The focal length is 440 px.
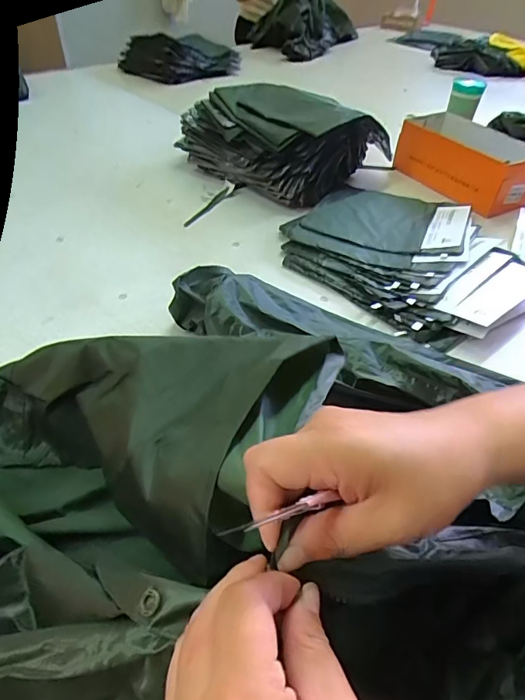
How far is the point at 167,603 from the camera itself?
209 mm

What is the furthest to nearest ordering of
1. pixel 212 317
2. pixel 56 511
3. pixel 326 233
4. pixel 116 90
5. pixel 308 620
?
pixel 116 90 → pixel 326 233 → pixel 212 317 → pixel 56 511 → pixel 308 620

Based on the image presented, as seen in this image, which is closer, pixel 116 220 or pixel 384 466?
pixel 384 466

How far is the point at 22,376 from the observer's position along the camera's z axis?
476mm

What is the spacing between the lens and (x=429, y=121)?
1162mm

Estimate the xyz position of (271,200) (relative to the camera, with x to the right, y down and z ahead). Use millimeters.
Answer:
(19, -318, 931)

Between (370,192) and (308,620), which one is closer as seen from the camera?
(308,620)

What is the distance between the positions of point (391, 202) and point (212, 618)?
3.108 feet

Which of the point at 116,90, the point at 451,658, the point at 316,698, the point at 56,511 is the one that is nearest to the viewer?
the point at 316,698

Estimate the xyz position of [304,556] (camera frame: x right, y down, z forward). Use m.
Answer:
(0.019, 0.094, 0.199)

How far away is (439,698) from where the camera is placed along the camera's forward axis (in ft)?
1.14

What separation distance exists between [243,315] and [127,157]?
1053mm

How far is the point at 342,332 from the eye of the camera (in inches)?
25.41

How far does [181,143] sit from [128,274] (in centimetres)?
44.5

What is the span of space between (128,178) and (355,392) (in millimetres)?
730

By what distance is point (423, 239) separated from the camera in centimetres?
82.9

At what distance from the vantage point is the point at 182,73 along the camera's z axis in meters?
1.48

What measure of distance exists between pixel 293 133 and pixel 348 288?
334 mm

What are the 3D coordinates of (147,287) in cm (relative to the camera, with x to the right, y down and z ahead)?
(-19.0, -10.3, 72.5)

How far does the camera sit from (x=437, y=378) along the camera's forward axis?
1.772ft

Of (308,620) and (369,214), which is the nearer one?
(308,620)

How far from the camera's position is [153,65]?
1.50 meters

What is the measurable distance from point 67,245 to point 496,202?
95.2cm
